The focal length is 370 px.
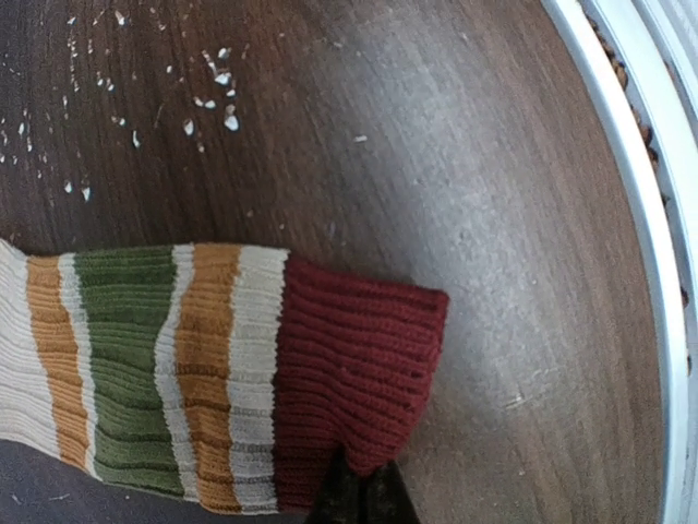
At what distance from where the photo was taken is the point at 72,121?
0.090 m

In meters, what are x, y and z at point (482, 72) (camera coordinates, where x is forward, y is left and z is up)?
(0.090, -0.035, 0.057)

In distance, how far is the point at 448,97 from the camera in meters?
0.091

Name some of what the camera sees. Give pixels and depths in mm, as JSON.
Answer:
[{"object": "dark brown wooden desk", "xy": [492, 198], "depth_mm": 93}, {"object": "ribbed beige fabric sock", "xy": [218, 372], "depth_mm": 88}]

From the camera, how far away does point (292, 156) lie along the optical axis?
0.092 m

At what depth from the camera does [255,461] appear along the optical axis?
0.293 ft

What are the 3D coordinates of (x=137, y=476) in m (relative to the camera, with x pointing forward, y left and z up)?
(0.091, 0.071, -0.065)

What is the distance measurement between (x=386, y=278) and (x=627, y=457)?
0.114 meters

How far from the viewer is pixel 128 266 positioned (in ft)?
0.293

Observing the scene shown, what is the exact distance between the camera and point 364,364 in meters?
0.081

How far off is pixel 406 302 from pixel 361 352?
0.015 m

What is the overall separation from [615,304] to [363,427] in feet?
0.276

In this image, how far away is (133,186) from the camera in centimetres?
9.2

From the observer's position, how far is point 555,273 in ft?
0.308

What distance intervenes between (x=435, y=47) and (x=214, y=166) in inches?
2.77
